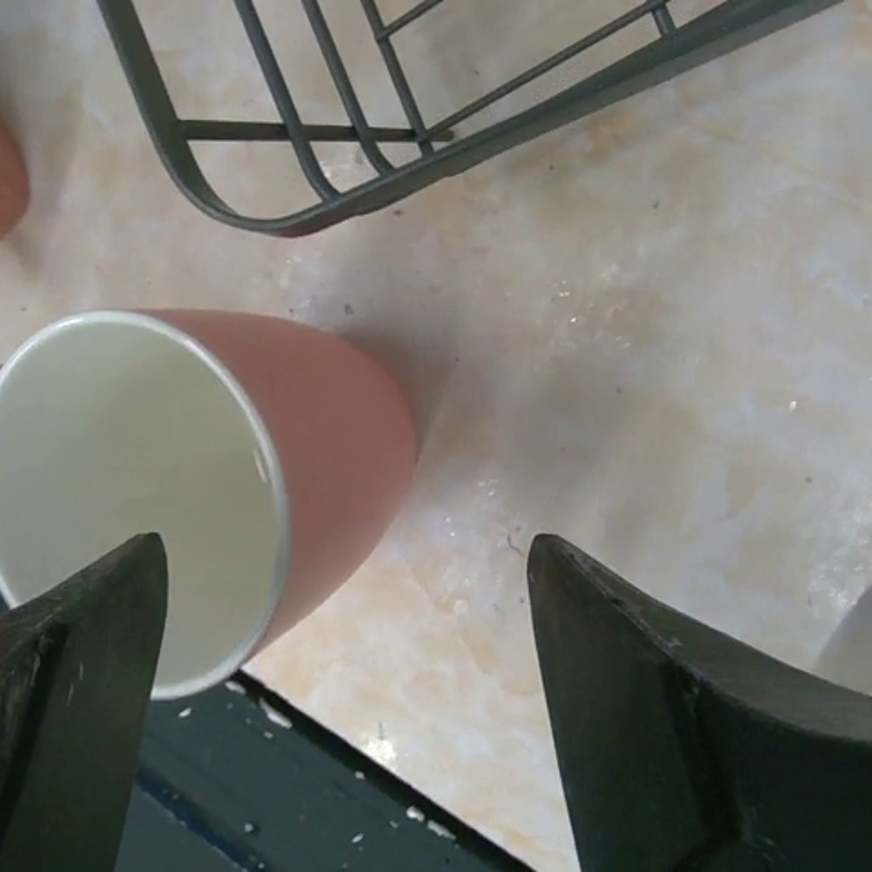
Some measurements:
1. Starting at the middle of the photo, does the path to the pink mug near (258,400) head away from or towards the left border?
Towards.
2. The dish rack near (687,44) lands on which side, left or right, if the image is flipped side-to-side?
Left.
